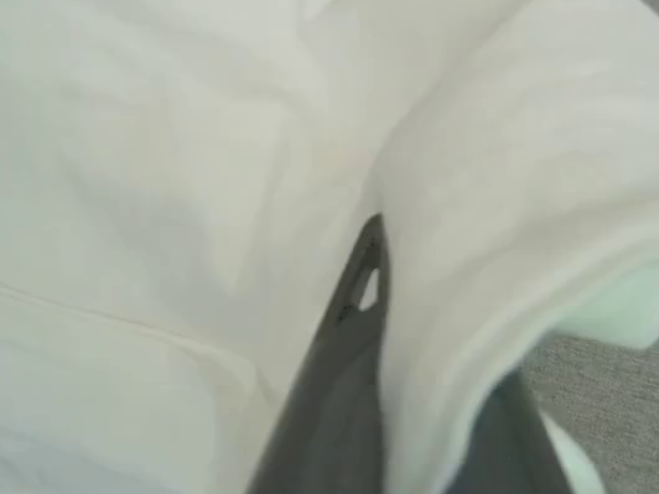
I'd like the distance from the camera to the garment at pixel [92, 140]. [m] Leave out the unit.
0.202
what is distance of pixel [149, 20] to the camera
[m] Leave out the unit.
0.205
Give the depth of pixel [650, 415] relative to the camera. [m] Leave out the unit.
0.183
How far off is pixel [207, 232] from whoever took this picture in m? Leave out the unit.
0.195
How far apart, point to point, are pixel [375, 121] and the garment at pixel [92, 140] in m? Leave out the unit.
0.092
